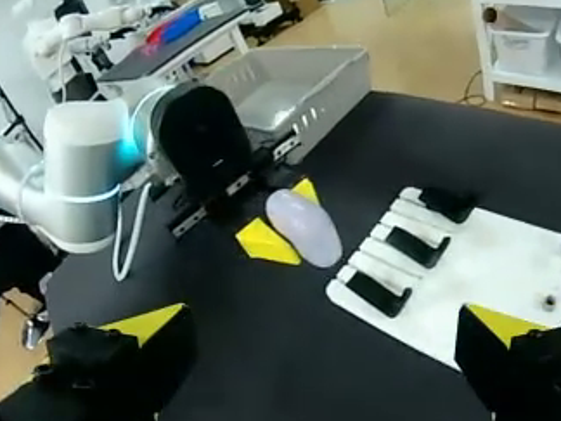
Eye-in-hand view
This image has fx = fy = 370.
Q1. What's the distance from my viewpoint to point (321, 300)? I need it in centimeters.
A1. Depth: 36.2 centimeters.

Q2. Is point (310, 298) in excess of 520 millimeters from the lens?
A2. no

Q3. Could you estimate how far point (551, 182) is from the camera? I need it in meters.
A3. Looks like 0.319 meters.

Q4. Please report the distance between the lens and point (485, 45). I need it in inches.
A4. Estimated at 54.5 inches.

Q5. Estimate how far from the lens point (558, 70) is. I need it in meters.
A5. It's 1.236 meters away.

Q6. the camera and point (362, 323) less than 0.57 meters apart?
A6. yes

